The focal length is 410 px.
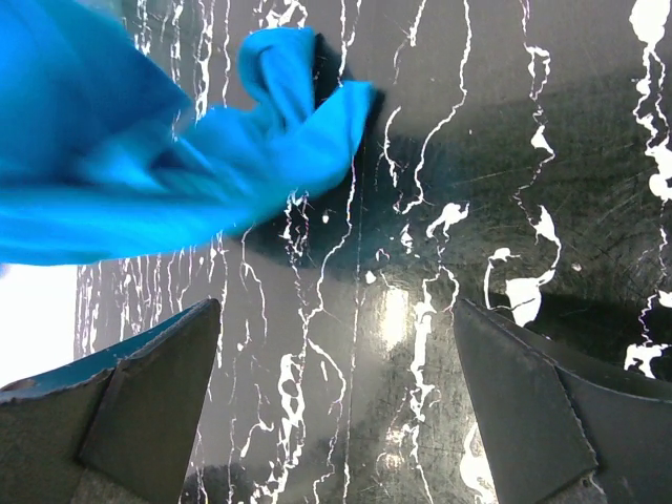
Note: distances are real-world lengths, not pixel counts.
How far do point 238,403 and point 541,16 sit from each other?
0.29m

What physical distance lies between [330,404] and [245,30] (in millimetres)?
279

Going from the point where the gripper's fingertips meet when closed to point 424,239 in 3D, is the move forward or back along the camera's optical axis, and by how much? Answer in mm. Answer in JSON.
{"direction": "forward", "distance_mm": 45}

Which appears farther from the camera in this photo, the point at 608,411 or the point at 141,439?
the point at 141,439

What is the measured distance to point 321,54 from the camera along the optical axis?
251 millimetres

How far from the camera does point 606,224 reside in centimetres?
14.2

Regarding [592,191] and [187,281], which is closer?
[592,191]

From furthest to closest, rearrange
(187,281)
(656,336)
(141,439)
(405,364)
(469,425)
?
1. (187,281)
2. (405,364)
3. (469,425)
4. (656,336)
5. (141,439)

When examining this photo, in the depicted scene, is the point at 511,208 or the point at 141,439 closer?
the point at 141,439

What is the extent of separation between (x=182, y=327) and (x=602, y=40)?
172mm

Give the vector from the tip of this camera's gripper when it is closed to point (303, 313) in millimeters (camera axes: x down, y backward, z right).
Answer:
(16, -104, -21)

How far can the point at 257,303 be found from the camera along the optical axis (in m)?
0.29

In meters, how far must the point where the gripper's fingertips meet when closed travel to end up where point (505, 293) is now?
0.07

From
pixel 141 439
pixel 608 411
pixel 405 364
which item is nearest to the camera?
pixel 608 411

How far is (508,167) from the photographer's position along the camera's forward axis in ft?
0.55

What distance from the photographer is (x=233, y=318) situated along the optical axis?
1.016 ft

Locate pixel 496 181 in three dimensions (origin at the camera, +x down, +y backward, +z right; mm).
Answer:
(-31, -171, 65)

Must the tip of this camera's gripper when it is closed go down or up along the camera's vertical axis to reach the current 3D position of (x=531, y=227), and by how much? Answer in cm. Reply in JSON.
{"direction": "up", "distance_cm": 3.1}

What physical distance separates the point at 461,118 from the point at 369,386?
0.14 meters

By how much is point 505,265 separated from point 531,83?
0.07 m

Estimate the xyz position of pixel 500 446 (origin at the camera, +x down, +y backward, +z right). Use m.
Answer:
(0.051, -0.109, 0.043)

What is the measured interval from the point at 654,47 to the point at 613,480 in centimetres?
13.9

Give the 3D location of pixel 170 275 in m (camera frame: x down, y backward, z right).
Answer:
(0.018, -0.392, -0.162)

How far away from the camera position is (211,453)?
32.7 centimetres

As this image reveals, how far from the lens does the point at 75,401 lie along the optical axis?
6.9 cm

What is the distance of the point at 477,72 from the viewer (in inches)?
7.03

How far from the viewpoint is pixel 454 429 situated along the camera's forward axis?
0.18 metres
